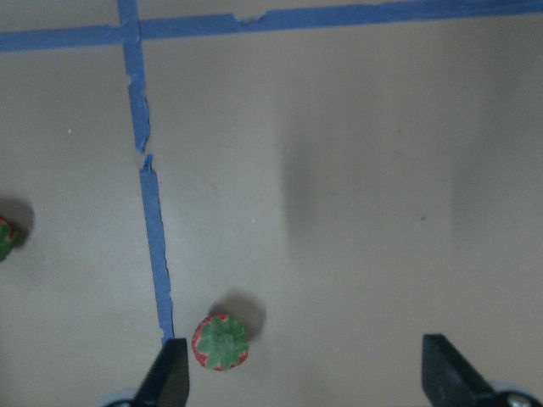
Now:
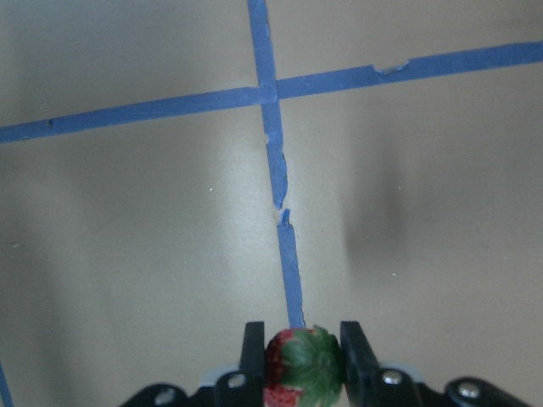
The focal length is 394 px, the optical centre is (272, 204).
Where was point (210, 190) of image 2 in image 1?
[69, 132]
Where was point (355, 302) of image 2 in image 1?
[218, 249]
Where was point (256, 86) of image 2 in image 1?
[118, 24]
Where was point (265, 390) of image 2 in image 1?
moved
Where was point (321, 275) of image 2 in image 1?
[185, 223]
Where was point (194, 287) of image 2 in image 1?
[53, 236]
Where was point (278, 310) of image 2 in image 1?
[142, 260]
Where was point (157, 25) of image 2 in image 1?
out of view
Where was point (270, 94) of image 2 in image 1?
[132, 34]
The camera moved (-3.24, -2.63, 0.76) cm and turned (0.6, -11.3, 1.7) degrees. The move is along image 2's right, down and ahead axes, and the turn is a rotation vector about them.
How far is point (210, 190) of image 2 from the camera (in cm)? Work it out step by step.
Match in image 1: (69, 132)
Lens distortion: small
Without the rotation = (69, 132) rotated by (-0.6, 11.3, -1.7) degrees = (158, 146)
Shift in x = 158 - 210 = -52 px
Pixels from centre = 158 - 272 = -114 px
Depth = (focal length · move right - pixels from centre · move ahead) / shift = (394 · (-3.24) - (-114) · 0.76) / (-52) = (-1276.56 - (-86.64)) / (-52) = -1189.92 / (-52) = 22.9 cm
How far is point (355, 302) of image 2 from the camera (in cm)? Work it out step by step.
Match in image 1: (218, 249)
Lens distortion: small
Without the rotation = (218, 249) rotated by (-0.6, 11.3, -1.7) degrees = (297, 253)
Shift in x = 297 - 355 = -58 px
Pixels from centre = 297 - 272 = 25 px
Depth = (focal length · move right - pixels from centre · move ahead) / shift = (394 · (-3.24) - 25 · 0.76) / (-58) = (-1276.56 - 19) / (-58) = -1295.56 / (-58) = 22.3 cm
